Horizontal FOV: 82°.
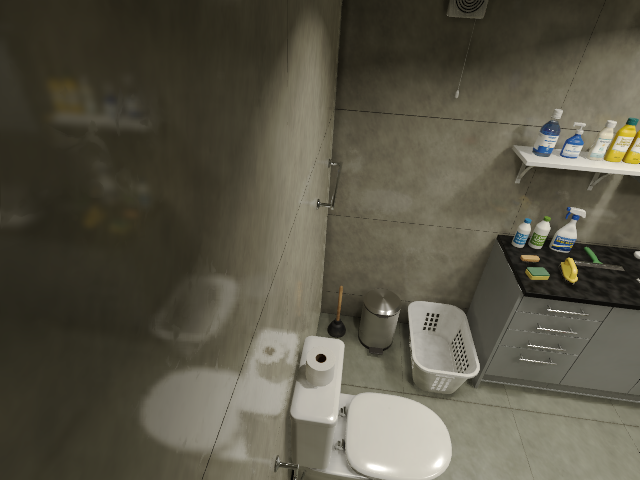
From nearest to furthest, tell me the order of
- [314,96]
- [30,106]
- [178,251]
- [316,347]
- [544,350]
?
[30,106] < [178,251] < [314,96] < [316,347] < [544,350]

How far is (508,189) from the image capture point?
6.770ft

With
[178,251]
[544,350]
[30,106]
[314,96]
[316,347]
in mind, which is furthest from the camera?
[544,350]

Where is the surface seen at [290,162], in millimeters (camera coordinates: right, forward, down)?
(-68, 847, -179)

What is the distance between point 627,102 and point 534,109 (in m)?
0.41

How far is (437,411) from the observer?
2185mm

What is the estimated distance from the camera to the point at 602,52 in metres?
1.65

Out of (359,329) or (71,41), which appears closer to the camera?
(71,41)

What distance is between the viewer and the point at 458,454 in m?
1.99

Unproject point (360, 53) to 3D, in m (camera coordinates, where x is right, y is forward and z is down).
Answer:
(0.196, 1.775, -0.901)

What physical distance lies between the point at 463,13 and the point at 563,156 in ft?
2.74

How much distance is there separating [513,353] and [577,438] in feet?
1.96

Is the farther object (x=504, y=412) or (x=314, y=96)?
(x=504, y=412)

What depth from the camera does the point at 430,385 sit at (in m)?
2.23

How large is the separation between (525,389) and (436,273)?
0.91 m

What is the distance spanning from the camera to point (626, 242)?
2153 millimetres

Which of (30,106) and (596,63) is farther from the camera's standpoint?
(596,63)

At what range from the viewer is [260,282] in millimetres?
682

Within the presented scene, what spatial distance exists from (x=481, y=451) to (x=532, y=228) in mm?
1292

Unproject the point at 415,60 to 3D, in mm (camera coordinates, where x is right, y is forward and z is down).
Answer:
(458, 1762, -861)

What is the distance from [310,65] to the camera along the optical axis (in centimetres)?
97.8

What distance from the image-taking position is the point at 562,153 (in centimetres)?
180.0

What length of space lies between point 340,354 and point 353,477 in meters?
0.50
